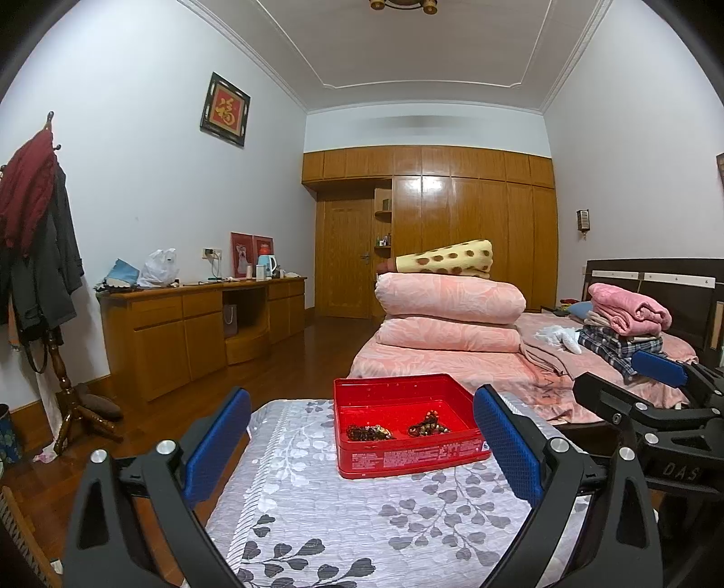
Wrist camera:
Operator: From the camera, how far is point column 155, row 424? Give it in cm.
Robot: 103.8cm
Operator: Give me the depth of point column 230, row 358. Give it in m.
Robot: 1.833m
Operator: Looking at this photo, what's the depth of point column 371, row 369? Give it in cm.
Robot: 96.8cm
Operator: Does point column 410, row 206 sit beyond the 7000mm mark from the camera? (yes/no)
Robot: no
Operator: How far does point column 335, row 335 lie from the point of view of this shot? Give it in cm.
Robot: 305.1cm
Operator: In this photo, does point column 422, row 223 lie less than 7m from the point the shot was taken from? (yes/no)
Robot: yes
